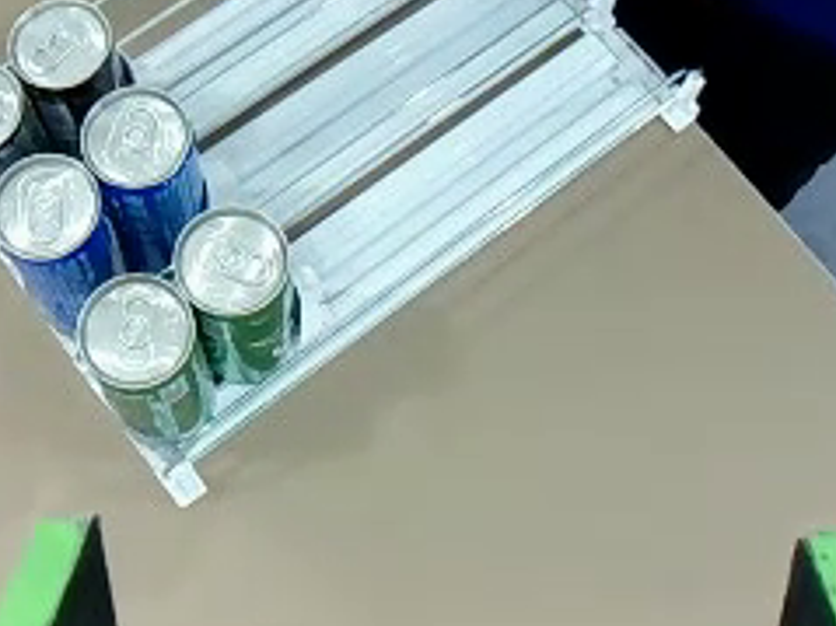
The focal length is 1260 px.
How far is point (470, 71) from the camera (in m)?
0.743
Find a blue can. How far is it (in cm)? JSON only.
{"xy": [50, 225], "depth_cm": 54.5}
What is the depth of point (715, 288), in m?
0.710
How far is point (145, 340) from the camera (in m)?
0.530
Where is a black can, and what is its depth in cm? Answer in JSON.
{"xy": [64, 61], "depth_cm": 59.3}
